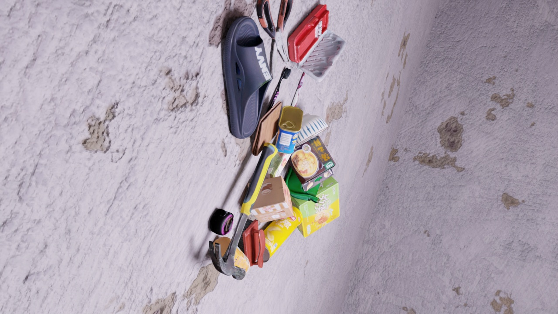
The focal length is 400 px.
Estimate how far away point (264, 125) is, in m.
0.974
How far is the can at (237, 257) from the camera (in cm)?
98.8
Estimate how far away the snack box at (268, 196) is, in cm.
103.0
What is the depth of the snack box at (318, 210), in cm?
136.8
